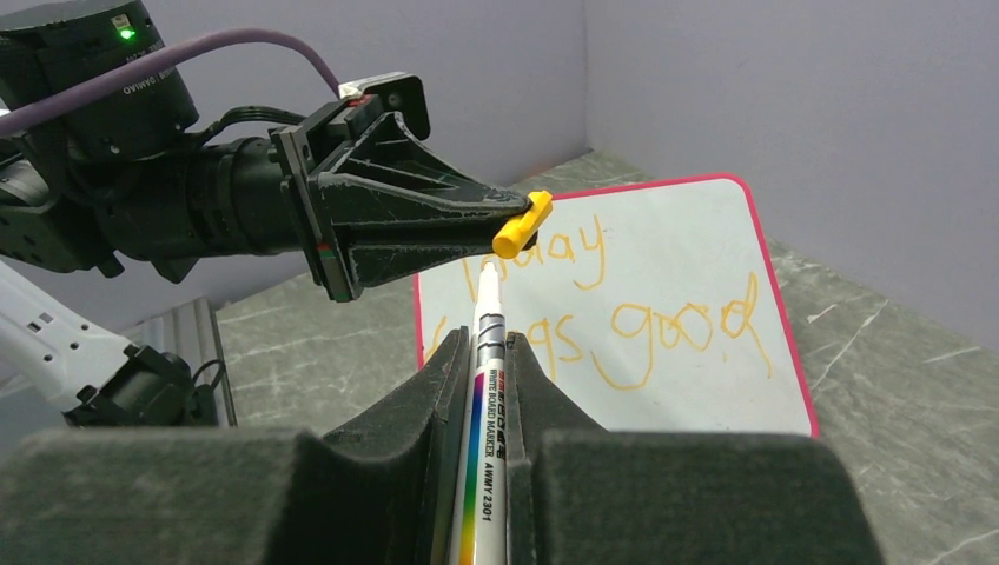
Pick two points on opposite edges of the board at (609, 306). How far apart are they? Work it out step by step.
True size ≈ 35.0 cm
Endpoints: (416, 306), (782, 306)
Apparent size = 782 - 416 = 366 px
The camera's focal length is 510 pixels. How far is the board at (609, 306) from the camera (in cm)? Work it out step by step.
Distance from the camera = focal length * true size / apparent size = 510 * 35.0 / 366 = 48.8 cm
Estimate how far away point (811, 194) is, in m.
0.625
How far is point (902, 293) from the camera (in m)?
0.576
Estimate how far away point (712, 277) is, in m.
0.492
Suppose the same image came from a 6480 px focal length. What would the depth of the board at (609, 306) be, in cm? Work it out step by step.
Distance from the camera = focal length * true size / apparent size = 6480 * 35.0 / 366 = 619.7 cm
